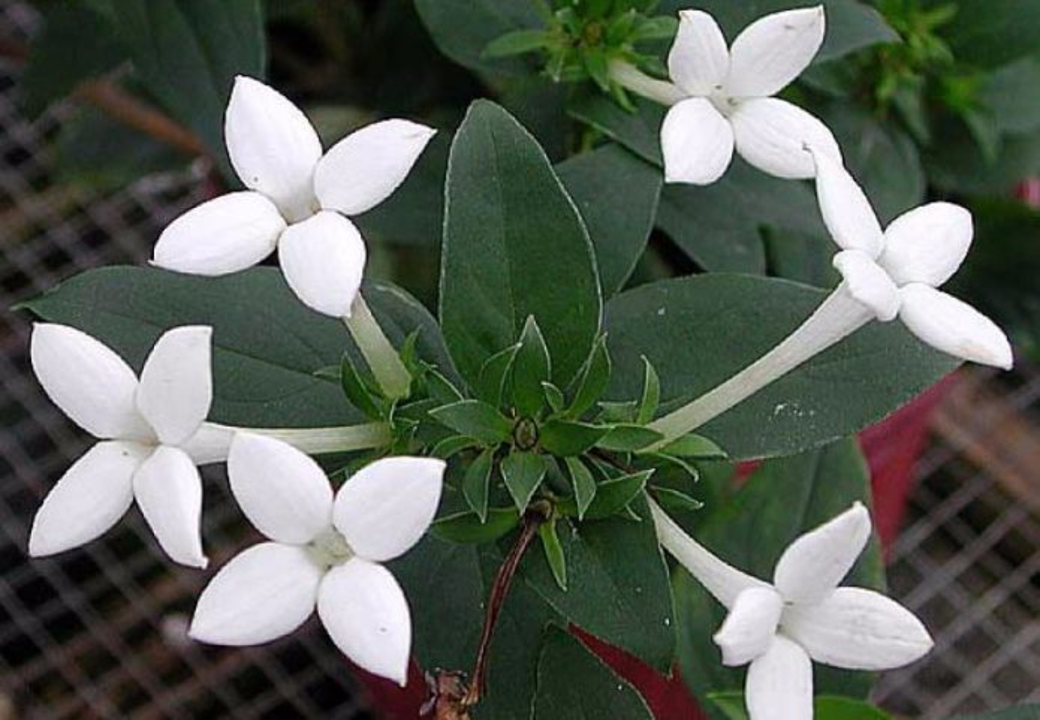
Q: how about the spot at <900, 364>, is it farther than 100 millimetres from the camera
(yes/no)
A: yes
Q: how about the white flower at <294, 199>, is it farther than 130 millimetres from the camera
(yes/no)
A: yes
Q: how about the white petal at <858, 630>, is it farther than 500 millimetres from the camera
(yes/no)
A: no
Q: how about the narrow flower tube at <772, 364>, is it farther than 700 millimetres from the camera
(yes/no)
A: no
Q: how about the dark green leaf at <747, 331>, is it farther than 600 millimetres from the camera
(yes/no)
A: no
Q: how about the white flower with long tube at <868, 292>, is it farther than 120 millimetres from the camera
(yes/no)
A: yes
